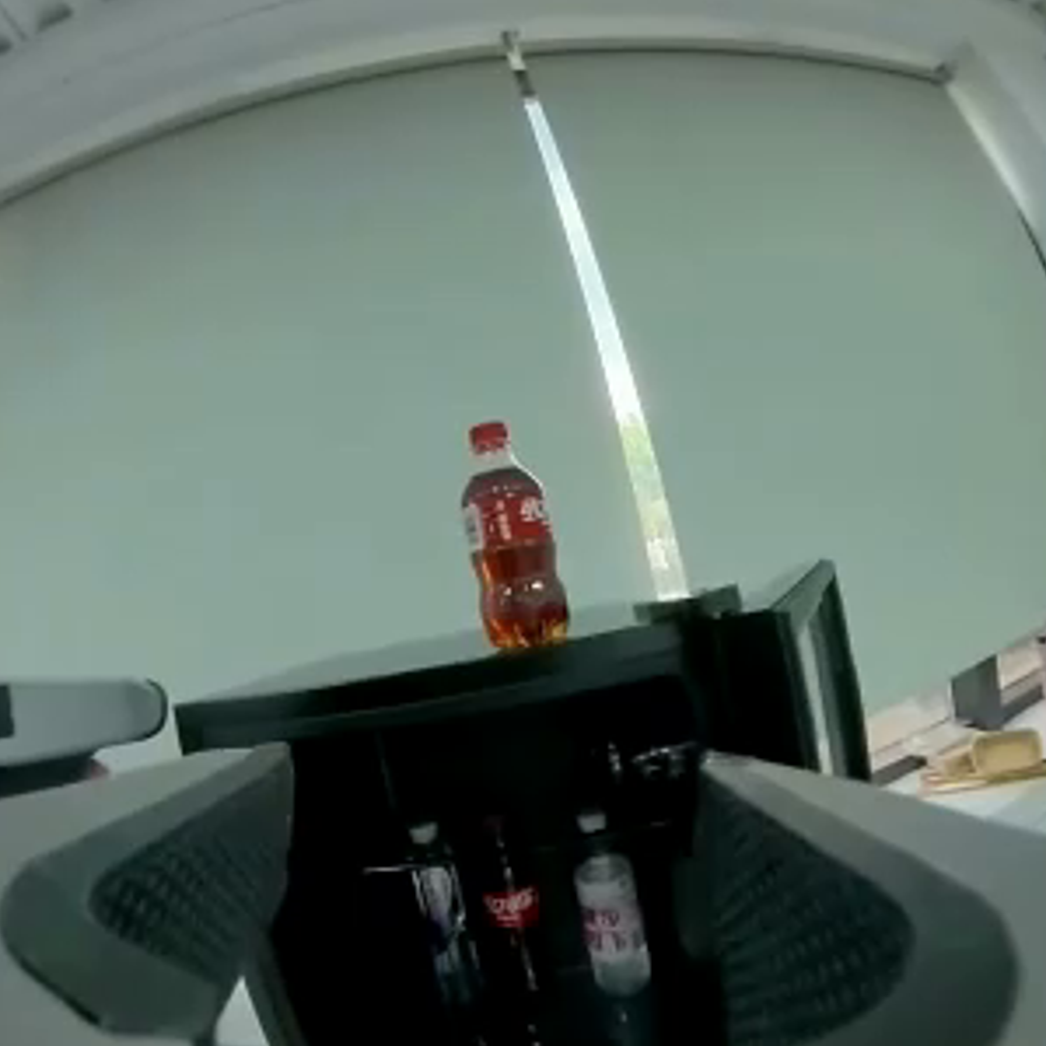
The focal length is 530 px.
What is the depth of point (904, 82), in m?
1.405
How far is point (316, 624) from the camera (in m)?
1.043
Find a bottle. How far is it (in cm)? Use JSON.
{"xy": [509, 526], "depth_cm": 35.2}
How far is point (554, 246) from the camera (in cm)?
119.9
